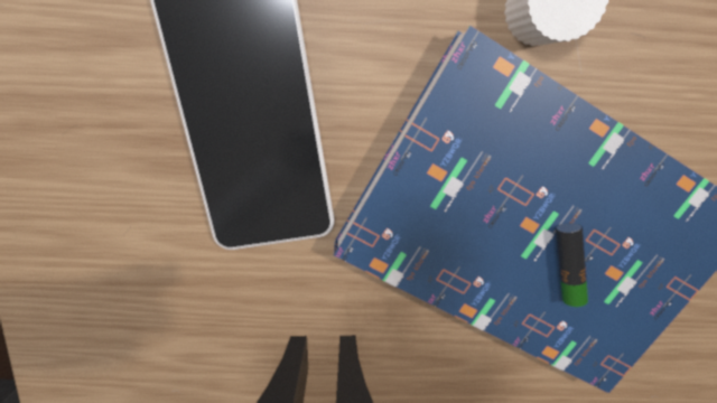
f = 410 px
<question>How far is the battery laterally from where the fingertips are, in millimeters?</question>
<answer>right by 137</answer>
<question>How far must you still advance to be level with the book, in millimeters? Number only.</question>
<answer>122</answer>
<question>how far is the hand from the cap at the finger tips
In millimeters, please. Number only.</question>
<answer>193</answer>
<question>Estimate depth: the phone. In millimeters, please. Number only.</question>
<answer>238</answer>
<question>distance from fingertips to the surface at (x=118, y=333), in millimeters? Number only.</question>
<answer>228</answer>
<question>Describe the move, relative to the hand, that would put the fingertips at the surface at (x=189, y=380). In millimeters, please.</question>
<answer>left by 111 / down by 129 / forward by 142</answer>
